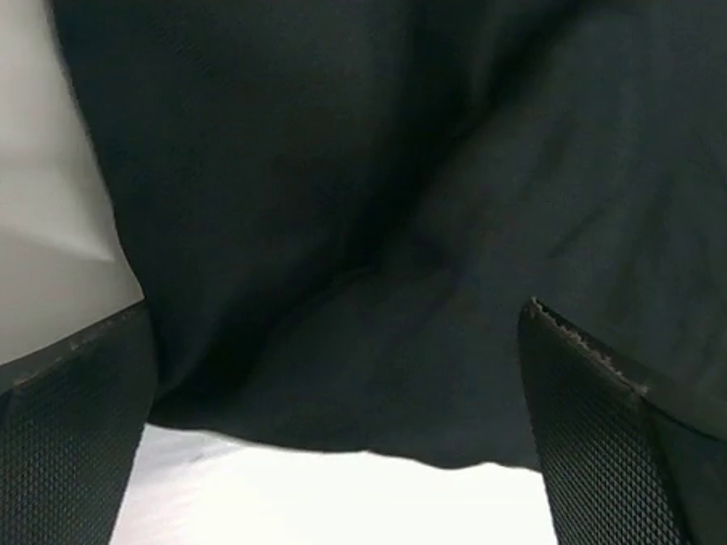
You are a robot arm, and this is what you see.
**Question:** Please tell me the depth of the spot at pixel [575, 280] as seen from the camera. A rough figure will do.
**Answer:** 220 millimetres

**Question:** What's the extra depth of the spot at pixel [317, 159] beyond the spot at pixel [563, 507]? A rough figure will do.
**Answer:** 31 millimetres

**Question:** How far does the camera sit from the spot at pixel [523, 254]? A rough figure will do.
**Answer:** 191 millimetres

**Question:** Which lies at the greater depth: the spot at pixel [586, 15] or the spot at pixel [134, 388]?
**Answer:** The spot at pixel [586, 15]

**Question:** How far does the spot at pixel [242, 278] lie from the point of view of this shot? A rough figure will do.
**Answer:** 145 millimetres

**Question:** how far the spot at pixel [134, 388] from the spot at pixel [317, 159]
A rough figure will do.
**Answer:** 64 millimetres

